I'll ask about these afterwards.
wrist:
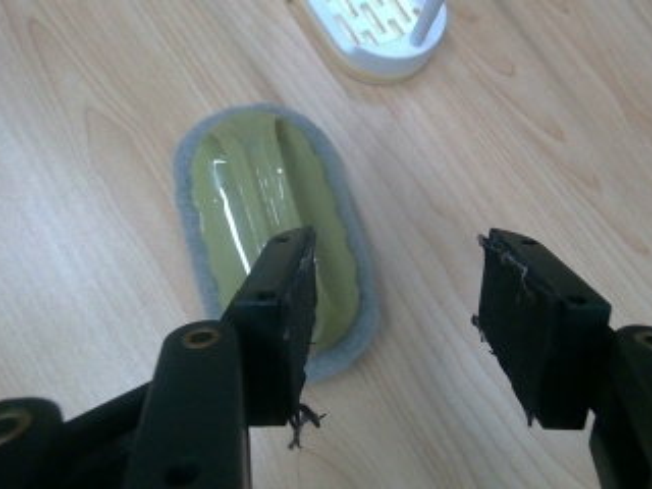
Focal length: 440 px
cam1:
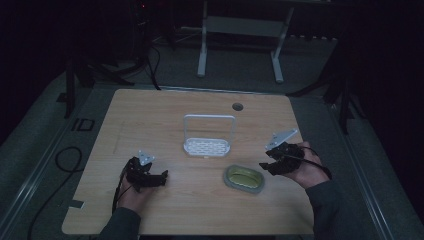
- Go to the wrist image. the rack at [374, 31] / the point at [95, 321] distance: 0.209 m.
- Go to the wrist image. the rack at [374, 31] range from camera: 0.247 m.
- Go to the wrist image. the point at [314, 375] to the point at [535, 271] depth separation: 0.120 m.
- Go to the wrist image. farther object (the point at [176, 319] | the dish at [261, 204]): The point at [176, 319].
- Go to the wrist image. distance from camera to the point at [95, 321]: 0.216 m.
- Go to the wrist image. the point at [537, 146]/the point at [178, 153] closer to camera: The point at [178, 153].
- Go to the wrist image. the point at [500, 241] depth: 0.094 m.
